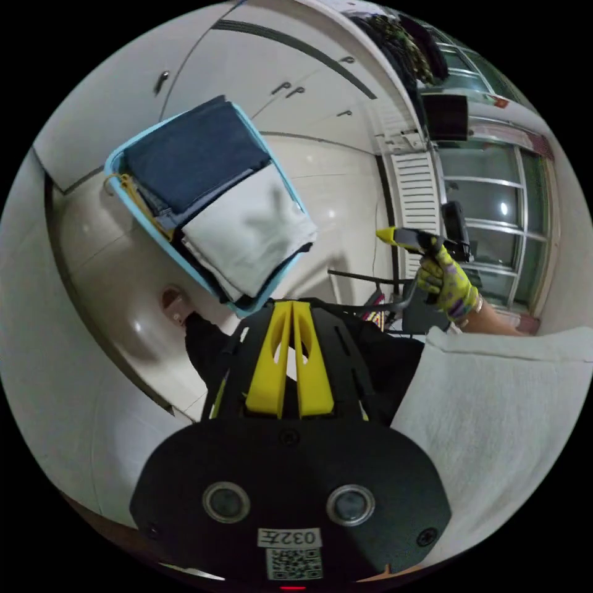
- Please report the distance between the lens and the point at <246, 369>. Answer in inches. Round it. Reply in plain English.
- Looking through the camera, the point at <246, 369> is about 3 in away.
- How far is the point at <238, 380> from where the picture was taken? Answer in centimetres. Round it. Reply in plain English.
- The point at <238, 380> sits 7 cm from the camera.
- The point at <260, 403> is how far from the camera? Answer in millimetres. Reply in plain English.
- From the lens, the point at <260, 403> is about 62 mm away.
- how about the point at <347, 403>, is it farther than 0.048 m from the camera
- yes
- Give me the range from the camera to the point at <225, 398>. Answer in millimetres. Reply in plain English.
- In camera coordinates, the point at <225, 398> has a depth of 61 mm.
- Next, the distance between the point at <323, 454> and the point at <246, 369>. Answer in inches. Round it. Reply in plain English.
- Measured in 3D, the distance from the point at <323, 454> to the point at <246, 369> is 2 in.
